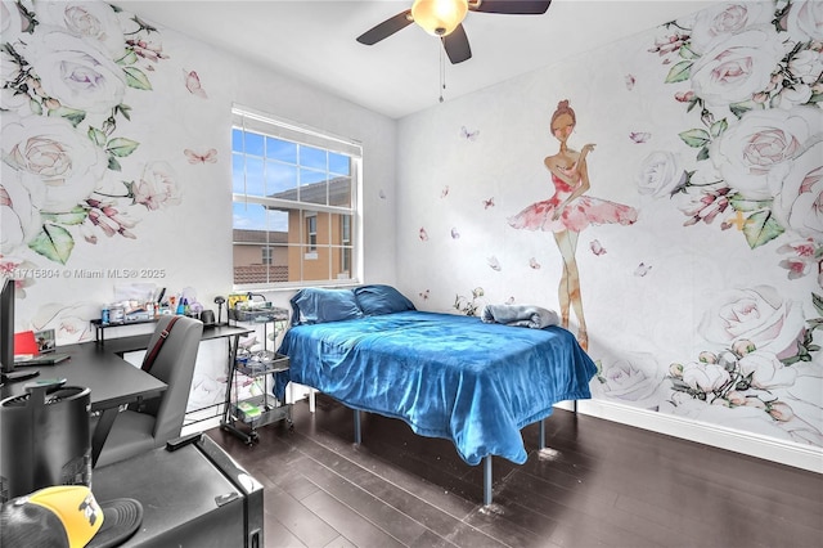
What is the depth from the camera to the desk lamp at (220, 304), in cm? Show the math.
Edges: (221, 295), (217, 323)
True size across the view ~ 21.5 cm
Apparent size = sqrt((221 - 217)**2 + (323 - 295)**2) = 28 px
Focal length ~ 390 px
Depth = focal length * true size / apparent size = 390 * 21.5 / 28 = 299.5 cm
